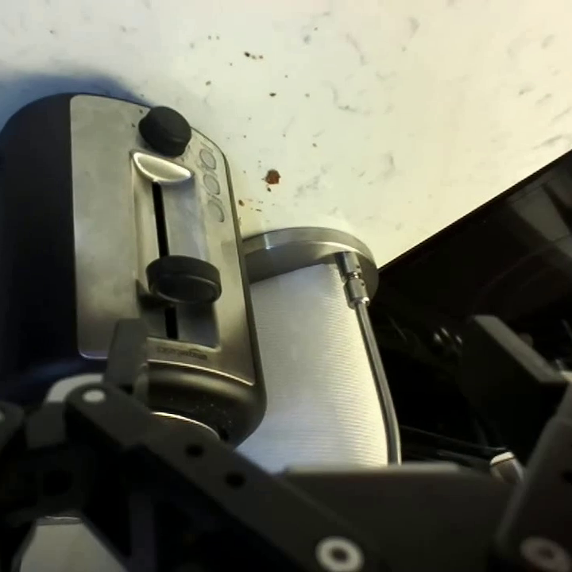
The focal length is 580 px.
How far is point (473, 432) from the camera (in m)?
1.226
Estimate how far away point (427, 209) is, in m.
0.471
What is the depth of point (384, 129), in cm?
39.3
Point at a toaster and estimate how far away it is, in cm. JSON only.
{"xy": [108, 253], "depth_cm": 26.5}
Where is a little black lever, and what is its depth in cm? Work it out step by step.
Pixel: (184, 279)
Opposite edges: (147, 279), (220, 279)
Apparent size = 220 - 147 = 73 px
True size ≈ 3.3 cm
Depth = focal length · true size / apparent size = 580 · 3.3 / 73 = 26.2 cm
